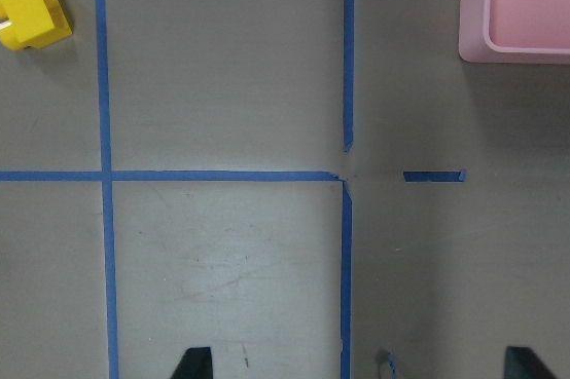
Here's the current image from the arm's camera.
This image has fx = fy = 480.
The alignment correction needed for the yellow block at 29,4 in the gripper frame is 28.2cm to the left and 18.8cm up.
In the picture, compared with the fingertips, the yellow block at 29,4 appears higher.
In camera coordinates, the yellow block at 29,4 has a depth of 43.0cm.
